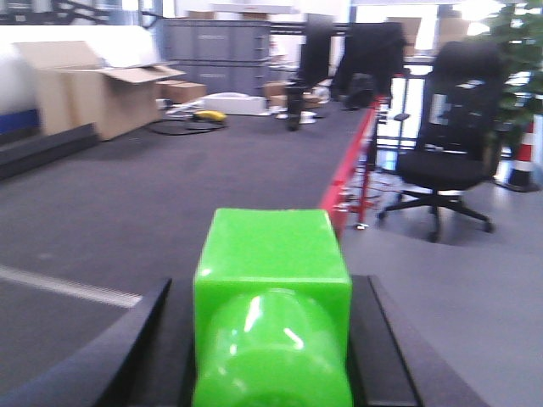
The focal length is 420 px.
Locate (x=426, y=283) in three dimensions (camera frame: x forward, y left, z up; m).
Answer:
(1.951, -0.763, -0.459)

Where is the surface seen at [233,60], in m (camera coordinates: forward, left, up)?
(2.345, 0.154, 0.691)

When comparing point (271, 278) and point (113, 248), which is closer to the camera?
point (271, 278)

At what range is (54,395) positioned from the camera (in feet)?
0.23

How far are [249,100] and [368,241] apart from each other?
102.8cm

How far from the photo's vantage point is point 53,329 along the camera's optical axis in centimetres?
57.8

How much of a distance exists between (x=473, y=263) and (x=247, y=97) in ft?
4.62

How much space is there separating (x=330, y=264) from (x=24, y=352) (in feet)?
1.85

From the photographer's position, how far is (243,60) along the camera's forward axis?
7.666 ft

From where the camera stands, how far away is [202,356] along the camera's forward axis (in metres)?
0.09

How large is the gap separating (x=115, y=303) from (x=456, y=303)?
162.5cm

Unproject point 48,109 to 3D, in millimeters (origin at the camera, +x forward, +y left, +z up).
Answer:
(1499, 753, 265)

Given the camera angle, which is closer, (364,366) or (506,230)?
(364,366)

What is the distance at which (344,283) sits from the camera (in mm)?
91

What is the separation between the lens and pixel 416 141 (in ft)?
8.91

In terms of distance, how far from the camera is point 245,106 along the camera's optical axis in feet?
6.60

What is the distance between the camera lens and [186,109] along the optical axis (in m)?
2.04

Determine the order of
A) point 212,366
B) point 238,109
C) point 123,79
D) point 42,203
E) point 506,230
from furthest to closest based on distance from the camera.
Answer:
point 506,230 → point 238,109 → point 123,79 → point 42,203 → point 212,366

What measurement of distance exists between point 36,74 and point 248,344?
5.318 feet

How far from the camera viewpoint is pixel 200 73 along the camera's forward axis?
2.40 m

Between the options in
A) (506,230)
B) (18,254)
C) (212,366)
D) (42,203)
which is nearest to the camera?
(212,366)

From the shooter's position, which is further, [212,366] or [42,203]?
[42,203]

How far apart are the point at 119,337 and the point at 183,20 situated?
97.48 inches
